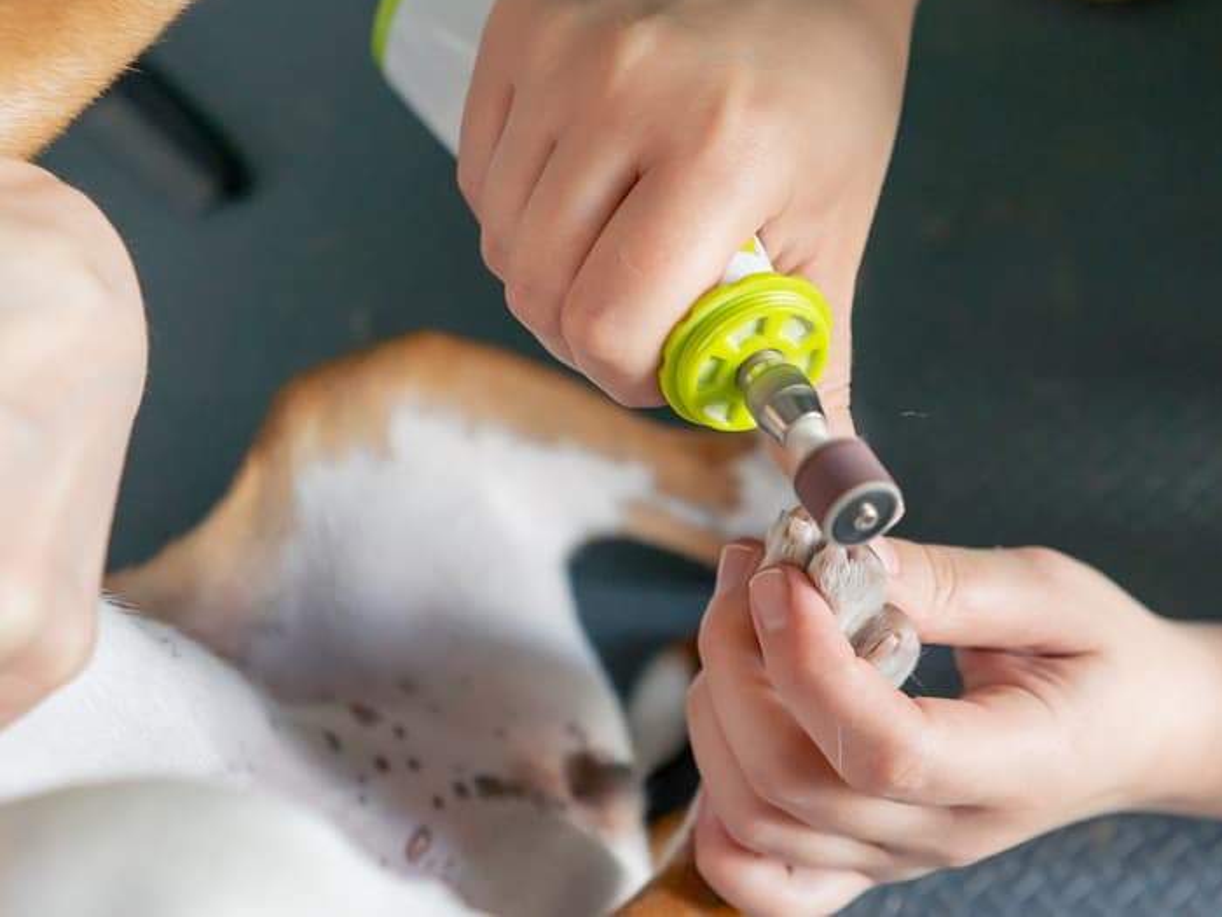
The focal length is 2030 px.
Along the camera's viewing axis, the point at (756,179) is 17.3 inches out.
Relative to the camera, the green rubber guard located at (741,339) sits at a depth of 16.2 inches.
Going straight from the green rubber guard located at (741,339) to the point at (756,179) covers 1.8 inches.
